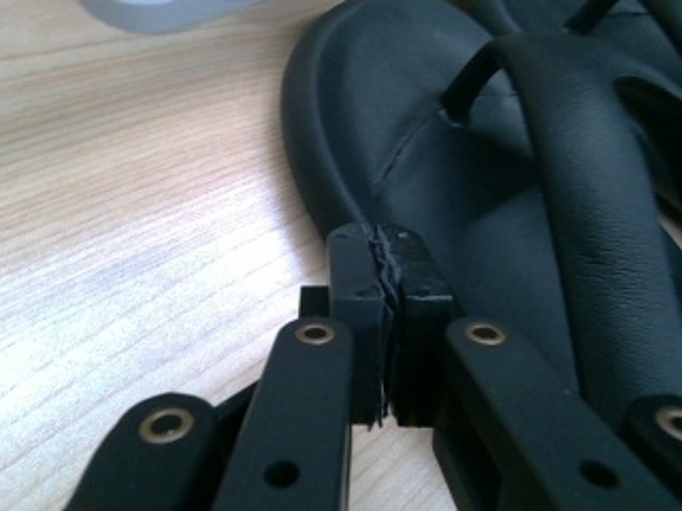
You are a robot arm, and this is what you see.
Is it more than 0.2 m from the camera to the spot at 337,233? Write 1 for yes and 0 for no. 0
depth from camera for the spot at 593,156 0.119 m
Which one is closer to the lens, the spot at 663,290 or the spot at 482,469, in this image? The spot at 482,469
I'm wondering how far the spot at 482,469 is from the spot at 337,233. 0.052 m
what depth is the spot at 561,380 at 0.065 m
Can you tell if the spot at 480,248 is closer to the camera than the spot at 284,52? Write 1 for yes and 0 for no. 1
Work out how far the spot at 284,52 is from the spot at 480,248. 0.103 m
